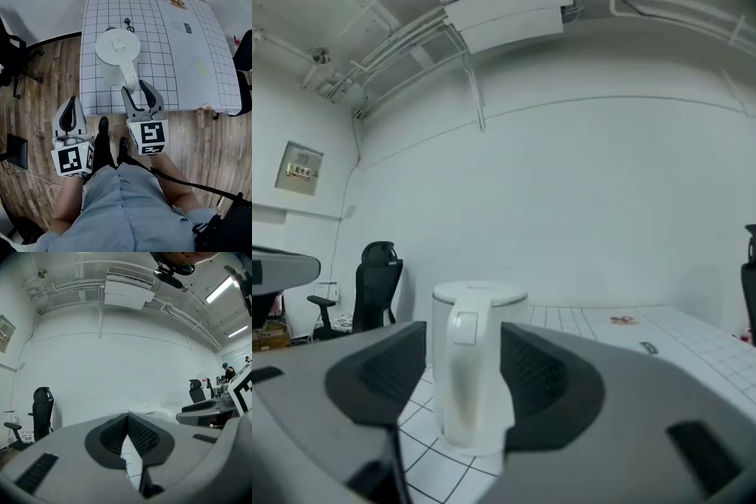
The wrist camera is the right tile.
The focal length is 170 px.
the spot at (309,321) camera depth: 97.4 cm
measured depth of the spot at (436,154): 116.6 cm
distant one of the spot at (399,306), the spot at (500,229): the spot at (399,306)
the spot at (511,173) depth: 104.0 cm
